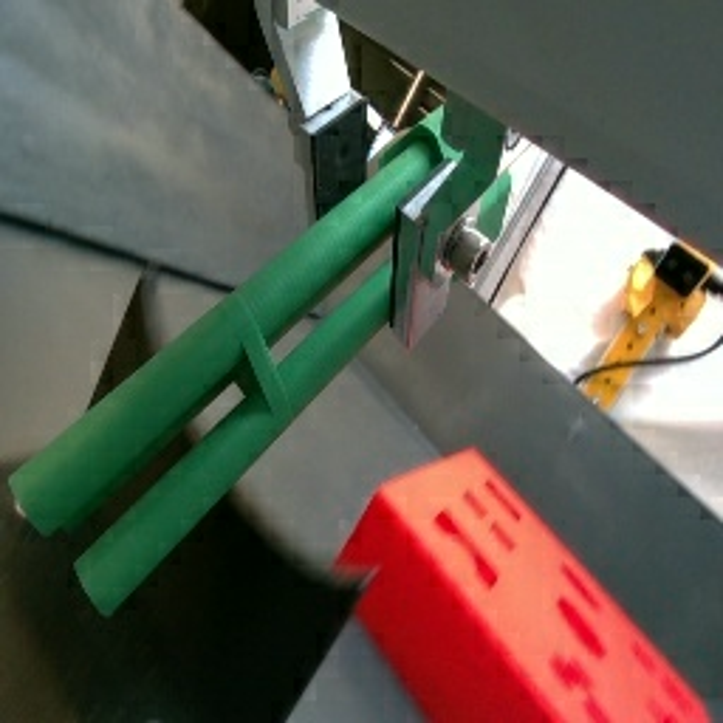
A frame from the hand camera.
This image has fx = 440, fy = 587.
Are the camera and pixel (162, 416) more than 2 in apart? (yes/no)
yes
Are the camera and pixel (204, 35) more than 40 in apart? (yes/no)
no
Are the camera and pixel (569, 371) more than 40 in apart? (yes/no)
no
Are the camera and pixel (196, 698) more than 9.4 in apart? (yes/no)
no
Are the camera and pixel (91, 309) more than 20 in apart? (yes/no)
no
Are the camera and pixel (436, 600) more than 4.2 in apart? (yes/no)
yes
